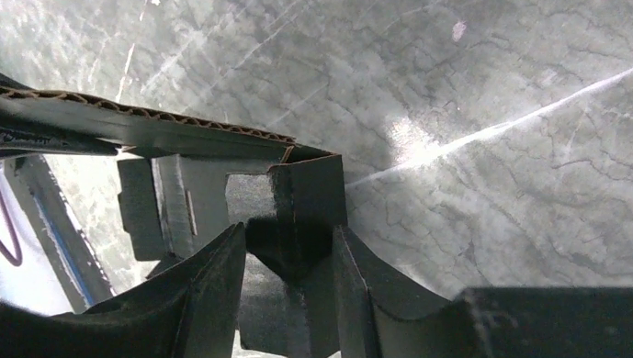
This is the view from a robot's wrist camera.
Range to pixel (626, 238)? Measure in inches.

Roughly 4.5 in.

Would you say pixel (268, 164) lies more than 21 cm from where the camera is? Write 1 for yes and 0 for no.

0

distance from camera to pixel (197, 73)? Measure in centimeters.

Somewhere near 21.7 cm.

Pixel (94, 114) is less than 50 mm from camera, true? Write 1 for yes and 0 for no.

0

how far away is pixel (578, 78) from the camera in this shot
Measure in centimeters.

About 11.3 cm from the camera.

